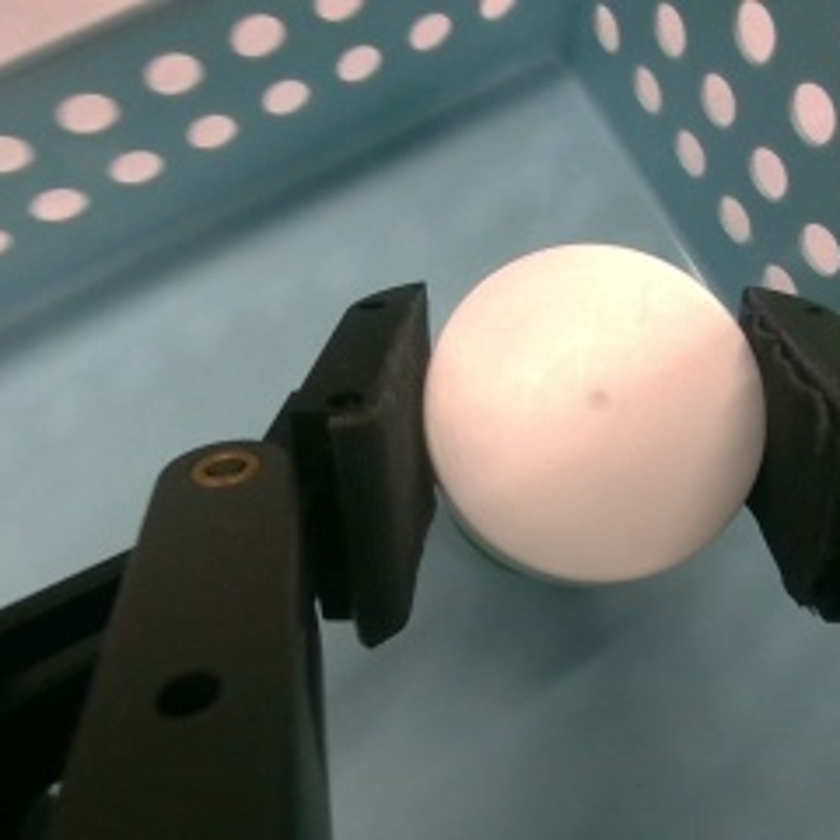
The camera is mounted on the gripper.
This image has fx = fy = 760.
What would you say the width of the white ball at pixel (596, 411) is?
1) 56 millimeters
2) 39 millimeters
2
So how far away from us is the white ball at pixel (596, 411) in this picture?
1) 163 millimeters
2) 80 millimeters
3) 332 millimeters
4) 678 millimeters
2
